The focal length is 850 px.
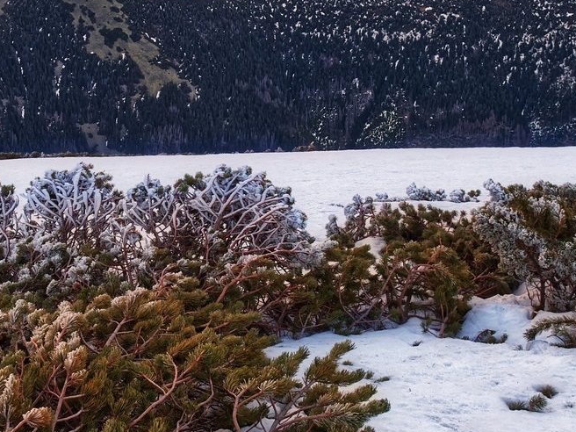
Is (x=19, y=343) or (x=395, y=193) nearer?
(x=19, y=343)

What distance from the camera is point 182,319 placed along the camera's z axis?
4.93 meters

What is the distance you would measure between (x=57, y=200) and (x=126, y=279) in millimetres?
1973

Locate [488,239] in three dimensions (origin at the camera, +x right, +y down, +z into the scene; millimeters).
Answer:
(1511, 186, 7240)

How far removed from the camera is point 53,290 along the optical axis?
6.20 meters

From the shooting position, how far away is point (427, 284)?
702 centimetres

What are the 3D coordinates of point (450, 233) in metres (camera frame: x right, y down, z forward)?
(1.41, 0.16, 8.35)

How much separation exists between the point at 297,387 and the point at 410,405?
3.16 ft

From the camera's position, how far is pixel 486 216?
736 cm

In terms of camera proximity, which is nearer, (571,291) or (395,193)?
(571,291)

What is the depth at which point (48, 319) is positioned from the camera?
4.77 m

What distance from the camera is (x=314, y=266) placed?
7.03 m

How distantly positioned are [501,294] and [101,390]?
14.6ft

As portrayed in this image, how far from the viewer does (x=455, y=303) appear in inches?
264

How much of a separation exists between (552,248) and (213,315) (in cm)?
299

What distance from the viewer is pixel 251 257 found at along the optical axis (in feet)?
22.5

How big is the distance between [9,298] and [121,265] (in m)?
1.48

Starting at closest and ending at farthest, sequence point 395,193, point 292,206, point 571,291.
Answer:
point 571,291 < point 292,206 < point 395,193

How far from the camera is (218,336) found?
4.83 meters

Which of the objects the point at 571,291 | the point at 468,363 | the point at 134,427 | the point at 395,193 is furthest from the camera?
the point at 395,193

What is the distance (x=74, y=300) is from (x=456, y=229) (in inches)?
158

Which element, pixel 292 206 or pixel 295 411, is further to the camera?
pixel 292 206

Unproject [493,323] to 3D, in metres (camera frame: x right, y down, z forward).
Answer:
(1.45, 0.80, 6.80)
